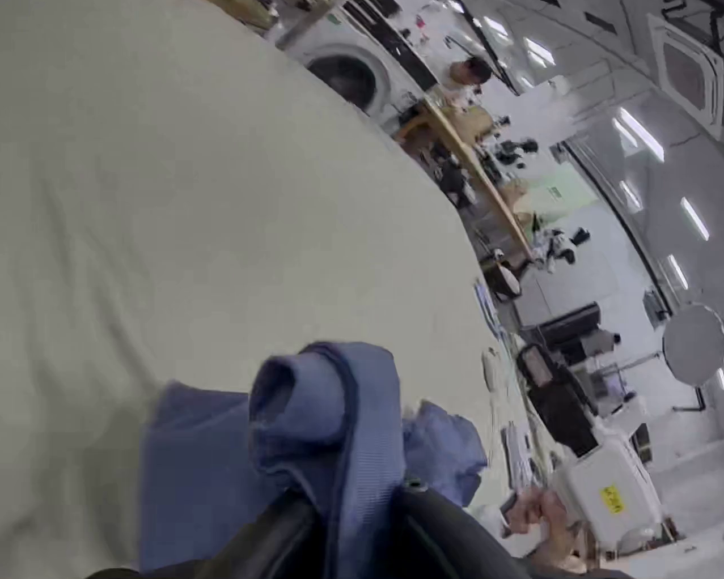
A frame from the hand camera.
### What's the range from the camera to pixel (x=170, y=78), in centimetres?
33.8 cm.

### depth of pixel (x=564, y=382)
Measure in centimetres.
26.1 cm.

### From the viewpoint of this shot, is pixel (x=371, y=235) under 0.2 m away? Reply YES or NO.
NO.

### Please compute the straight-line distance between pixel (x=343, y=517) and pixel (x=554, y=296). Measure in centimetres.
525.9 cm.

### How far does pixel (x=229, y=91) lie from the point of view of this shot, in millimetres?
437 mm.

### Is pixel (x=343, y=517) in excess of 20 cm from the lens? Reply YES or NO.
NO.

